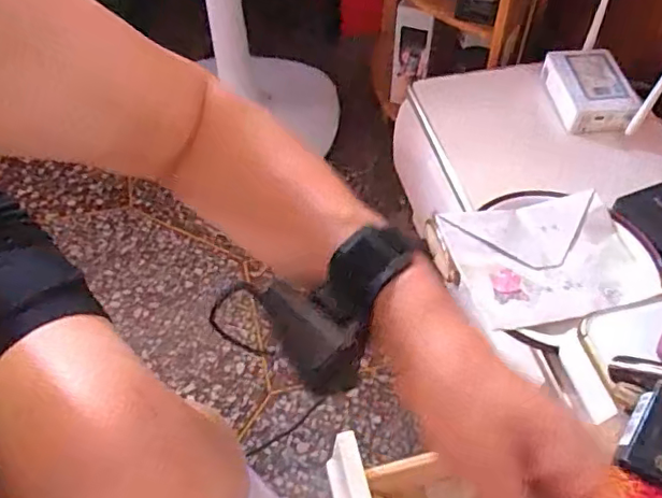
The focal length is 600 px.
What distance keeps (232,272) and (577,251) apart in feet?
1.936

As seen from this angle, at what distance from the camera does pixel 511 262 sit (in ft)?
1.979

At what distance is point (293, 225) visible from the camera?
0.344 meters

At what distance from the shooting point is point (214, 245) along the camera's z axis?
1.057 meters

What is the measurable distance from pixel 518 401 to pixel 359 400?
638 mm

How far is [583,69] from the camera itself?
0.827m

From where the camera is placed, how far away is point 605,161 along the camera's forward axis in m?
0.791

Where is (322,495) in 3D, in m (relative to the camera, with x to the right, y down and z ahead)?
(-0.011, 0.331, 0.796)

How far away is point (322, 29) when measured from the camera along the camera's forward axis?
4.904ft

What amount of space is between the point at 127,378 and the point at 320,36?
50.54 inches

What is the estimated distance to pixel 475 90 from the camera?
2.812 feet

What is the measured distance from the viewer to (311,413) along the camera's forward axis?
86.0cm

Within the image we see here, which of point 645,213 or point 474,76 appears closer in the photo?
point 645,213

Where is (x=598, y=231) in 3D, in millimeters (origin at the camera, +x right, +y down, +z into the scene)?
(288, -19, 635)

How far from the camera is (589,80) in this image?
2.672 feet

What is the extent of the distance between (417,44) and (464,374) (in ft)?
3.091

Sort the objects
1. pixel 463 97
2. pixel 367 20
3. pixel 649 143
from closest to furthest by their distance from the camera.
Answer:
pixel 649 143 < pixel 463 97 < pixel 367 20

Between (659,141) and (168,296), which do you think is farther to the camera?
(168,296)

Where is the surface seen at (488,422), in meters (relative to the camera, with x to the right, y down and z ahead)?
(0.068, 0.075, 0.253)

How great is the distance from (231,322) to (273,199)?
2.142 ft

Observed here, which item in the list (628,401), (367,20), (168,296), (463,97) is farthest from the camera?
(367,20)

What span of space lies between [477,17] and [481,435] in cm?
80.3

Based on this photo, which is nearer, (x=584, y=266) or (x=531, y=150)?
(x=584, y=266)
